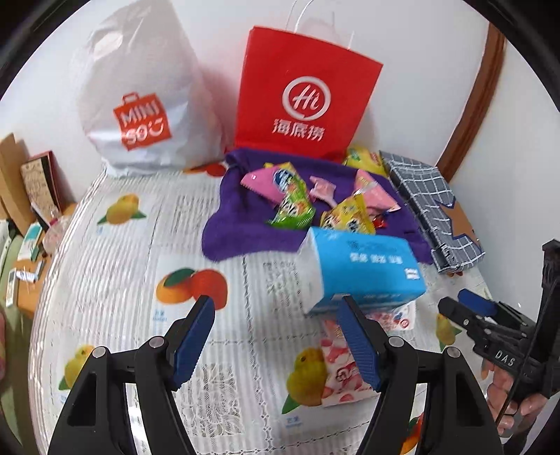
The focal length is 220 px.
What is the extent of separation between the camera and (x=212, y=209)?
305 millimetres

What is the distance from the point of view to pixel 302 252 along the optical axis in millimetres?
262

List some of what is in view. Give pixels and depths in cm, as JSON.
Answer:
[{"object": "table", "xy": [116, 252], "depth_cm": 22.4}, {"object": "pink-and-white snack packet", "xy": [337, 364], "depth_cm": 18.1}, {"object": "red paper bag", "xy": [308, 94], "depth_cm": 30.0}, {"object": "purple cloth", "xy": [238, 224], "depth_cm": 24.7}]

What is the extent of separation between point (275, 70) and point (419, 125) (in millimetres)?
478

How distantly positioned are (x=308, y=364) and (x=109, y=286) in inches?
9.56

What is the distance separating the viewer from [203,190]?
0.33 meters

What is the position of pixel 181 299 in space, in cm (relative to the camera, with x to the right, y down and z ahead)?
(-10.3, 6.1, 21.2)

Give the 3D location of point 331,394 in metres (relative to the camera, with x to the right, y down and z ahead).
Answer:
(0.055, 0.150, 0.170)

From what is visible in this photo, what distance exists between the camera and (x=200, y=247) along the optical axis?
26.0cm

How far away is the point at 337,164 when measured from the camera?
409 mm

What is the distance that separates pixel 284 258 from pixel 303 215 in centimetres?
6.5

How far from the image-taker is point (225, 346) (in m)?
0.19

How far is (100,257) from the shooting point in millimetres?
213

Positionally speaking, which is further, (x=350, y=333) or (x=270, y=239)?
(x=270, y=239)

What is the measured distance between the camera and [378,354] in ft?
0.22

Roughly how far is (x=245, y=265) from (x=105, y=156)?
1.050 ft

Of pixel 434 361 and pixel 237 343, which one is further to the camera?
pixel 237 343

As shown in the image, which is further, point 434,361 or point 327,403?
point 327,403
